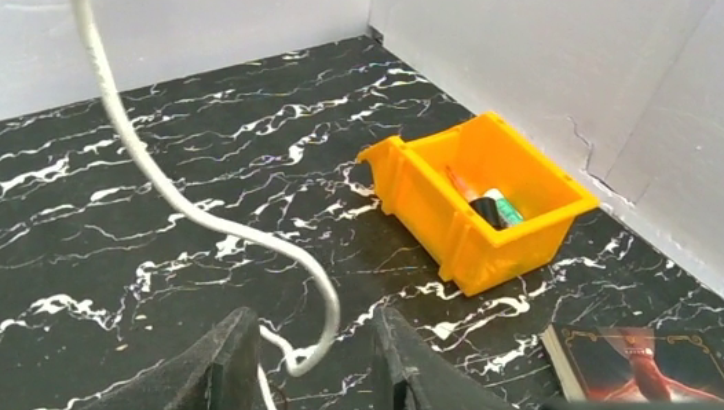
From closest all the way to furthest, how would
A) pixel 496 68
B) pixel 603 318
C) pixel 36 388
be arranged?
pixel 36 388, pixel 603 318, pixel 496 68

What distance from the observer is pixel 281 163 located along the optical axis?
0.596 metres

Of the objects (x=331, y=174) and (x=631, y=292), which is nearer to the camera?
(x=631, y=292)

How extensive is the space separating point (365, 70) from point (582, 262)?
1.170ft

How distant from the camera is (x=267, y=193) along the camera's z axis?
55.8 cm

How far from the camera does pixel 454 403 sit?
82mm

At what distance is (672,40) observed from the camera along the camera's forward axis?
55.4cm

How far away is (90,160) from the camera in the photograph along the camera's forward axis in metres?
0.554

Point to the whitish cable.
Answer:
[172,196]

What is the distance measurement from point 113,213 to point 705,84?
0.530 m

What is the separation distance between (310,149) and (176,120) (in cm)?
14.3

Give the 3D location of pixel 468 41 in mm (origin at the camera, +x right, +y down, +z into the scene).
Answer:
(127, -194, 735)

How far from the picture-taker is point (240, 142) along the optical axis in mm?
608

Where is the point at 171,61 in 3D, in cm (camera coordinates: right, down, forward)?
(-22.0, -16.4, 69.0)

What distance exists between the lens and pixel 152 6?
2.147 ft

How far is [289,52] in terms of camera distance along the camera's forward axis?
2.496 feet

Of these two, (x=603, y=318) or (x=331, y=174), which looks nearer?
(x=603, y=318)

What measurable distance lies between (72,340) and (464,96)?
52.0 centimetres
